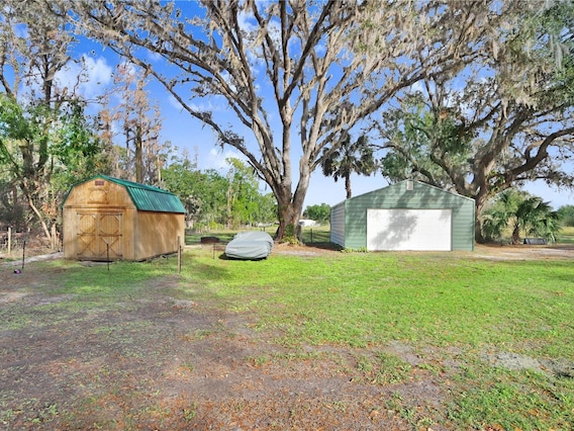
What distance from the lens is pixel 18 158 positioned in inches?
808

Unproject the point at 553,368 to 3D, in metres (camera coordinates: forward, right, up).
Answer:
(3.66, 2.81, -1.62)

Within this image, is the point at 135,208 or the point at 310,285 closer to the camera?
the point at 310,285

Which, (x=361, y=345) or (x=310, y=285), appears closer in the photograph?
(x=361, y=345)

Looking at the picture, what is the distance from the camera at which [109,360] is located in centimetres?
384

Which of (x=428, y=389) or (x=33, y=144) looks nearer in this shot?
(x=428, y=389)

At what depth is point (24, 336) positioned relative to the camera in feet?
15.1

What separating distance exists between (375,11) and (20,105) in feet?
50.3

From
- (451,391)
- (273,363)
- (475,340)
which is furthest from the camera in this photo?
(475,340)

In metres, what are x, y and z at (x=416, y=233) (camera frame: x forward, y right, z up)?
(17.81, 6.65, -0.91)

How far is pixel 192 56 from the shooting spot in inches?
599

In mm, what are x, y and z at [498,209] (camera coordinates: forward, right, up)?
(24805, 15139, 393)

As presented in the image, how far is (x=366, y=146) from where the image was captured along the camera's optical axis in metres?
27.7

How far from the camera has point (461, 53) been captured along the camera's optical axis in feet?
49.2

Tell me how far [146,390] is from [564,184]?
2837cm

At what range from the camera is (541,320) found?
5.38m

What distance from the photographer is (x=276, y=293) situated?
7.41 m

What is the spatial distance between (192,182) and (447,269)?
1191 inches

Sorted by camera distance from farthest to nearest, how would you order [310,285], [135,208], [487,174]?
[487,174] > [135,208] > [310,285]

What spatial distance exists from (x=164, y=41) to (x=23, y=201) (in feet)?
52.8

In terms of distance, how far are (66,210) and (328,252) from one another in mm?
11018

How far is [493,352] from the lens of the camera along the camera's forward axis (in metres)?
4.11

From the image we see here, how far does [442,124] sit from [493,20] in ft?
25.5
